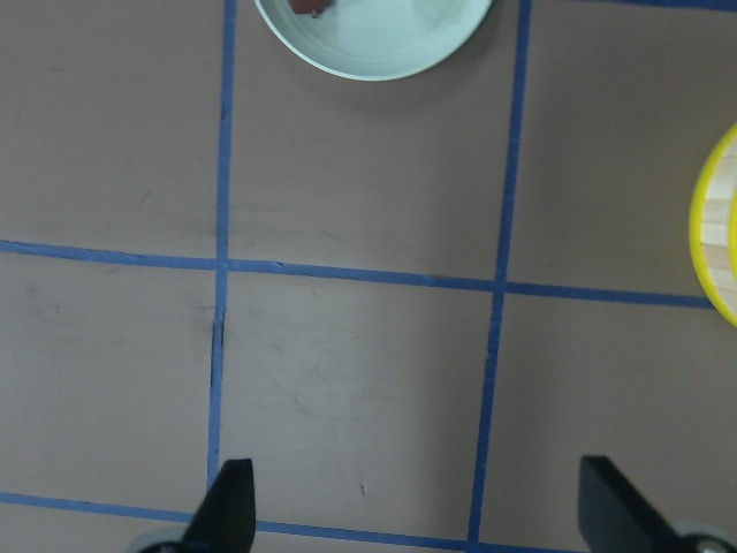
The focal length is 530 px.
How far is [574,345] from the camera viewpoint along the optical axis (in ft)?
1.51

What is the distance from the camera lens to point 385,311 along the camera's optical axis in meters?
0.46

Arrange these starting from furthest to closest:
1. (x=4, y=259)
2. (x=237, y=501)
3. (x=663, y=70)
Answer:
(x=4, y=259) > (x=663, y=70) > (x=237, y=501)

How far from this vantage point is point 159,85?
449mm

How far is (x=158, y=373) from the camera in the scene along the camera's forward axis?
18.83 inches

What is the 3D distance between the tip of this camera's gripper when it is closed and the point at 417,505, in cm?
35.6

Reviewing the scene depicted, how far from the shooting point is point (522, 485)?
0.48 metres

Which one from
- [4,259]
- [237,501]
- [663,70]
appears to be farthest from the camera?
[4,259]

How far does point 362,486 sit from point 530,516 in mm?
154

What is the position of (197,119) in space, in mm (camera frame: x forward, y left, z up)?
(451, 149, 132)

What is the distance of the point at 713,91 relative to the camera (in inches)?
16.97

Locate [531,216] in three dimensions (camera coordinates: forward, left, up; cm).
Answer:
(44.9, -13.3, 5.0)

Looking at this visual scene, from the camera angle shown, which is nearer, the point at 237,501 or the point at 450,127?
the point at 237,501

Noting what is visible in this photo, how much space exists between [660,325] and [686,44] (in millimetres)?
231

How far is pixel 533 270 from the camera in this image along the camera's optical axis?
1.489 feet

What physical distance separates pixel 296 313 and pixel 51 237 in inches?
8.93

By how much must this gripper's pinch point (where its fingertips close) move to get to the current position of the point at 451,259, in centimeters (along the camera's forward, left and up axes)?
(29.5, -5.5, 7.2)

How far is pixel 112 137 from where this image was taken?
1.495 feet

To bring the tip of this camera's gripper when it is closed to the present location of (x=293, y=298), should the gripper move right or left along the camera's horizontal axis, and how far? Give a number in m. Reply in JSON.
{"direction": "left", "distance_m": 0.082}

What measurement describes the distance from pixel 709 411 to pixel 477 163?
296 millimetres

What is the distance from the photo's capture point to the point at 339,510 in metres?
0.49

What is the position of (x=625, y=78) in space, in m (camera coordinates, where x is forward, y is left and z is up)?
(0.433, -0.205, 0.160)

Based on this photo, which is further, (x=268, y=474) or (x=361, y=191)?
(x=268, y=474)

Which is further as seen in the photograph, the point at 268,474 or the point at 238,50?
the point at 268,474

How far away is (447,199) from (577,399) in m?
0.21

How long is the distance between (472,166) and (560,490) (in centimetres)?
29.6

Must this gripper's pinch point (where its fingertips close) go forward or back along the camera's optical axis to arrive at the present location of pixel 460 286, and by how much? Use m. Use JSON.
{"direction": "forward", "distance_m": 0.298}
